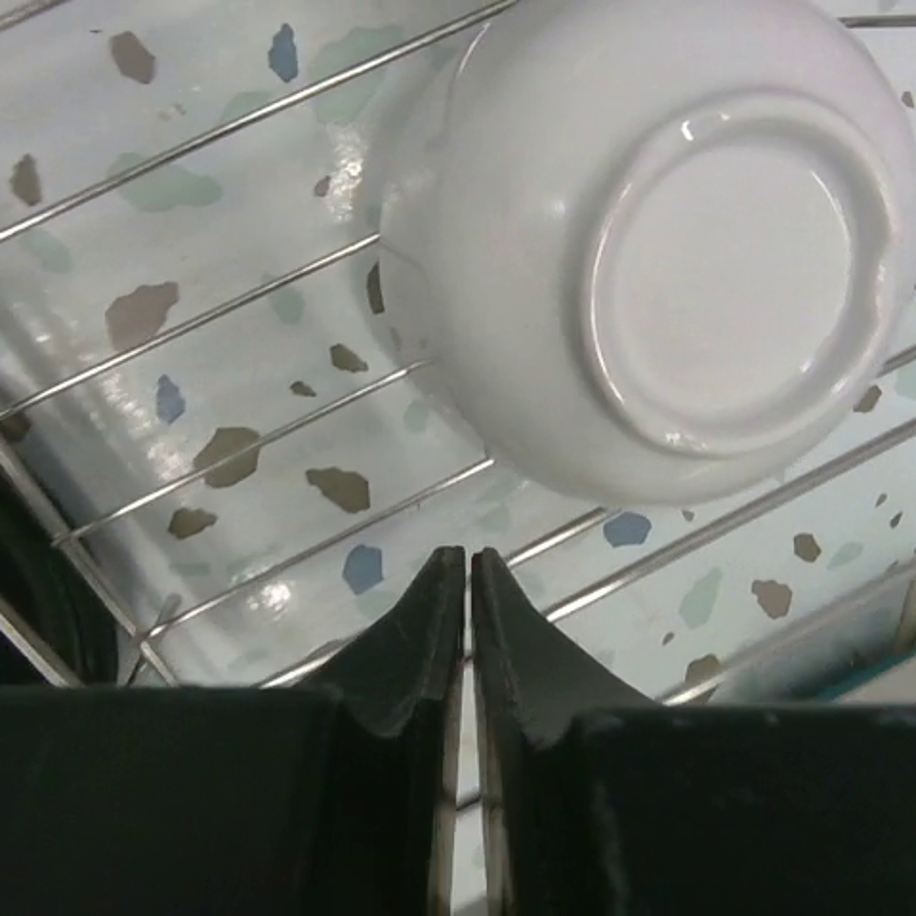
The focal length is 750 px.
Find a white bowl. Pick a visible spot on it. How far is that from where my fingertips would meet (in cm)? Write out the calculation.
Where the fingertips would meet: pixel (464, 560), depth ≈ 14.9 cm
White bowl: pixel (649, 229), depth ≈ 12.0 cm
Ahead = object depth − fingertip depth = 12.0 − 14.9 = -2.9 cm
Right of the fingertips ≈ 3.0 cm
Down from the fingertips ≈ -5.6 cm
Total distance = √(ahead² + right² + down²) = √((-2.9)² + 3.0² + (-5.6)²) = 7.0 cm
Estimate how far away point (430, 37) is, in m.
0.172
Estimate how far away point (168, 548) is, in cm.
20.0
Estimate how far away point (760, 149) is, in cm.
11.9
